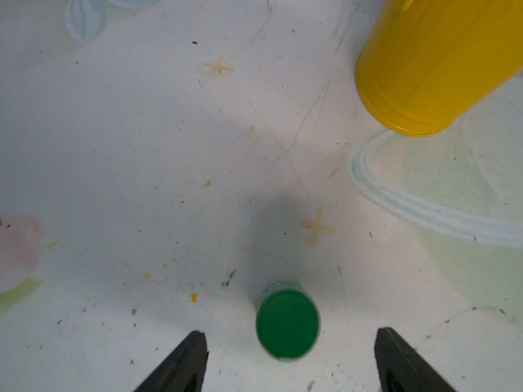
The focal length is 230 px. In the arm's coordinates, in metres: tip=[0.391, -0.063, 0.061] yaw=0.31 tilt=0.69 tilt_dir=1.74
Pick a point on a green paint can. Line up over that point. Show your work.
Green paint can: at (289, 313)
Spot straight below the gripper: (287, 319)
Gap right in the image ≈ 0.002 m
Gap up in the image ≈ 0.003 m
Image right, in the arm's axes = (cos(yaw), sin(yaw)) = (cos(0.31), sin(0.31)) = (0.952, 0.305)
Image up, in the arm's axes = (-sin(yaw), cos(yaw)) = (-0.305, 0.952)
Move = gap right · image right + gap up · image up = 0.002 · (0.952, 0.305) + 0.003 · (-0.305, 0.952) = (0.001, 0.003) m
Target = tip + move = (0.391, -0.063) + (0.001, 0.003) = (0.392, -0.060) m
Length of the move = √(0.001² + 0.003²) = 0.003 m
Lined up to begin with (within 0.02 m)? 0.003 < 0.02, so yes
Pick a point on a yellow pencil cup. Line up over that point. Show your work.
Yellow pencil cup: at (453, 39)
Spot straight below the gripper: (287, 319)
Gap right in the image ≈ 0.072 m
Gap up in the image ≈ 0.121 m
Image right, in the arm's axes = (cos(yaw), sin(yaw)) = (cos(0.31), sin(0.31)) = (0.952, 0.305)
Image up, in the arm's axes = (-sin(yaw), cos(yaw)) = (-0.305, 0.952)
Move = gap right · image right + gap up · image up = 0.072 · (0.952, 0.305) + 0.121 · (-0.305, 0.952) = (0.032, 0.137) m
Target = tip + move = (0.391, -0.063) + (0.032, 0.137) = (0.423, 0.074) m
Length of the move = √(0.032² + 0.137²) = 0.141 m
Lined up to begin with (within 0.02 m)? 0.141 ≥ 0.02, so no
